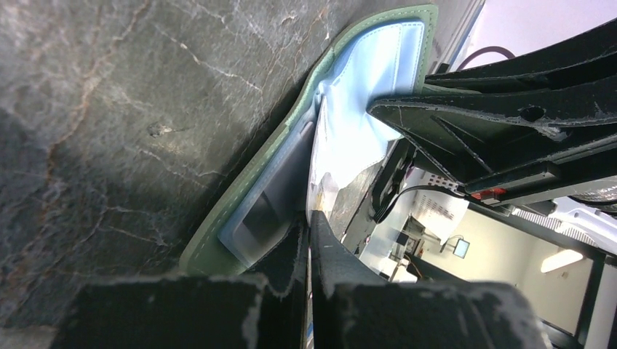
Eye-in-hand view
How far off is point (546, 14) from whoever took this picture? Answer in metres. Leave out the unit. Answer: 0.477
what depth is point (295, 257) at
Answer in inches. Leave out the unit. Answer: 3.5
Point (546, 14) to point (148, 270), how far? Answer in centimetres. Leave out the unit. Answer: 62.3
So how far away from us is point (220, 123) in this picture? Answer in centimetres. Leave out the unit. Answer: 9.3
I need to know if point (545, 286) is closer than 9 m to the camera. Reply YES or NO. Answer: YES
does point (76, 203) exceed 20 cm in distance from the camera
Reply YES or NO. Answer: NO
